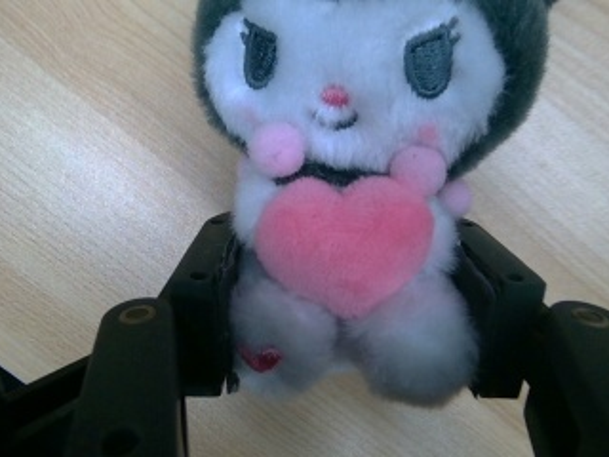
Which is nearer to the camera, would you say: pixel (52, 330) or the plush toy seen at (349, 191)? plush toy seen at (349, 191)
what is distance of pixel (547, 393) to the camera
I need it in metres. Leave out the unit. 0.068
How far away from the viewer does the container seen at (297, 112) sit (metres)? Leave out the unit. Can't see any container.
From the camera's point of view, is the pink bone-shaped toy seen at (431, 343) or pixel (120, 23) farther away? Not in frame.
